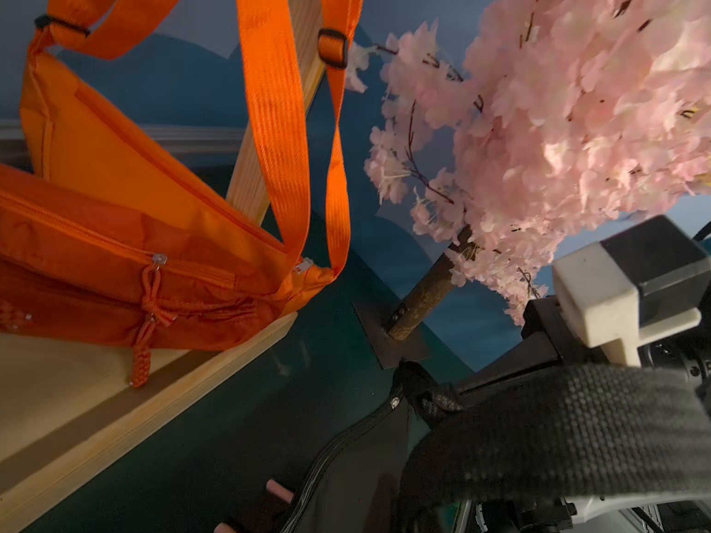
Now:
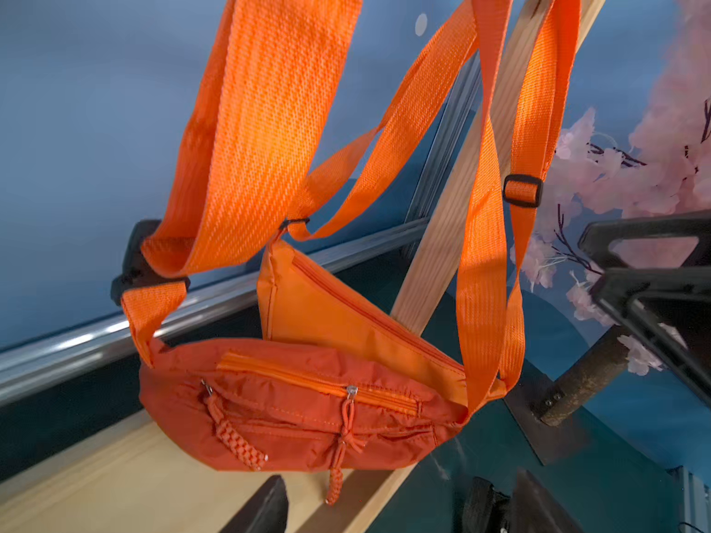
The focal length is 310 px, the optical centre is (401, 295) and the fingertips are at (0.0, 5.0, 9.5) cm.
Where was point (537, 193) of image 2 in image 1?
[343, 50]
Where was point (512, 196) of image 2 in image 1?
[325, 53]
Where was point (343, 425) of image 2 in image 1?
[144, 293]
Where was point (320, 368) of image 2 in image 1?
[116, 229]
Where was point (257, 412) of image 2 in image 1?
[12, 262]
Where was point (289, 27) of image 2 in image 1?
out of view
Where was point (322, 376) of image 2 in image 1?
[118, 238]
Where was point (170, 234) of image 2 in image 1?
out of view
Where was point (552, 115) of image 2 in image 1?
out of view
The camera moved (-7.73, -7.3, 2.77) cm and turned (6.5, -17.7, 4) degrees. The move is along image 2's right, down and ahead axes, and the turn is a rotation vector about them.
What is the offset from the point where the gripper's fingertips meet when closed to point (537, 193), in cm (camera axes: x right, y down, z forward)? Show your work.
Match in image 1: (343, 50)
Lens distortion: small
With the camera's turn undone = (343, 50) rotated by (-6.5, 17.7, -4) degrees = (426, 107)
Shift in x = 426 - 537 = -111 px
Pixels from centre = 426 - 401 = 25 px
Depth = (focal length * move right - pixels from centre * move ahead) / shift = (310 * (-7.73) - 25 * 2.77) / (-111) = (-2396.3 - 69.25) / (-111) = -2465.55 / (-111) = 22.2 cm
Right of the camera ~ 9.8 cm
Down from the camera ~ -6.9 cm
From the fingertips = (right, down, depth) - fingertips = (9.8, -6.9, 22.2) - (0.0, 5.0, 9.5) = (9.8, -11.9, 12.7) cm
If I closed now, would that point be between the fingertips? no
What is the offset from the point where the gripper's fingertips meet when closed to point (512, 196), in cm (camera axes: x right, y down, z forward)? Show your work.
Match in image 1: (325, 53)
Lens distortion: small
With the camera's turn undone = (325, 53) rotated by (-6.5, 17.7, -4) degrees = (410, 114)
Shift in x = 410 - 512 = -102 px
Pixels from centre = 410 - 401 = 9 px
Depth = (focal length * move right - pixels from centre * move ahead) / shift = (310 * (-7.73) - 9 * 2.77) / (-102) = (-2396.3 - 24.93) / (-102) = -2421.23 / (-102) = 23.7 cm
Right of the camera ~ 8.5 cm
Down from the camera ~ -7.1 cm
From the fingertips = (right, down, depth) - fingertips = (8.5, -7.1, 23.7) - (0.0, 5.0, 9.5) = (8.5, -12.1, 14.2) cm
If I closed now, would that point be between the fingertips? no
